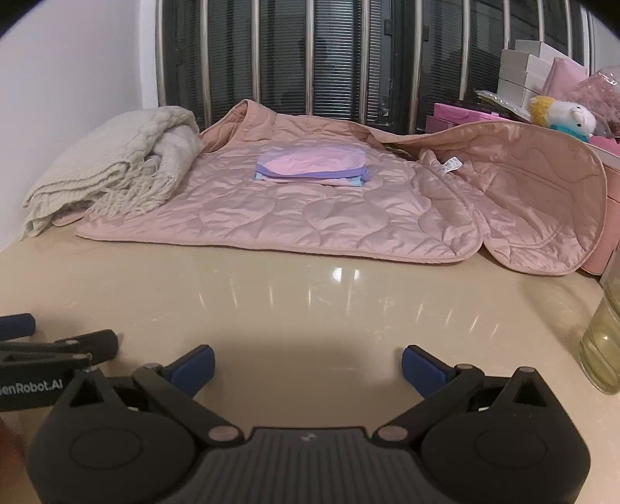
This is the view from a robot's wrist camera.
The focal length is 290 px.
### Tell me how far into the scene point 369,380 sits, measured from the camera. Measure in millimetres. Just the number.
148

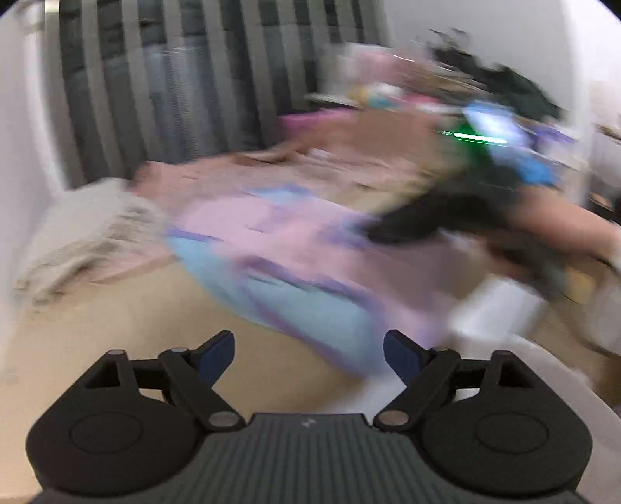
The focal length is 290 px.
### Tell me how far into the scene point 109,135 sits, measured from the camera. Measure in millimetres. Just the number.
687

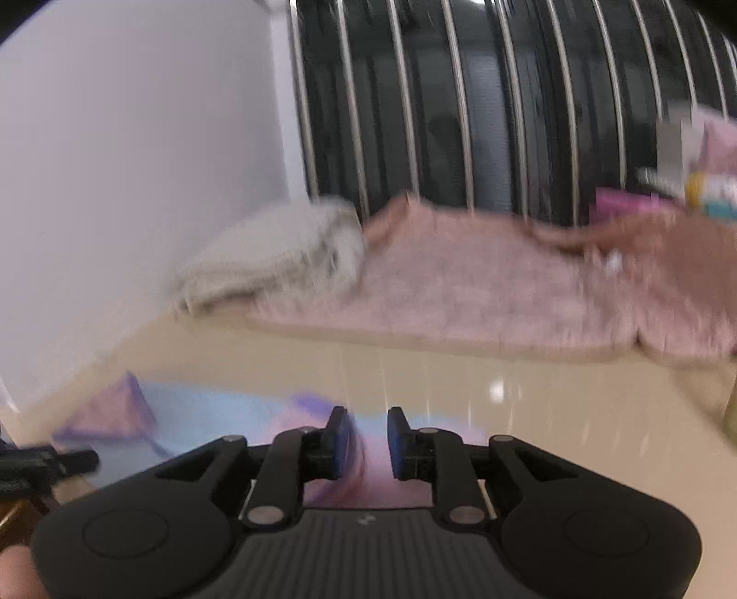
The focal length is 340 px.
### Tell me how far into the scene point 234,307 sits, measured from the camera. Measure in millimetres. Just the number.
521

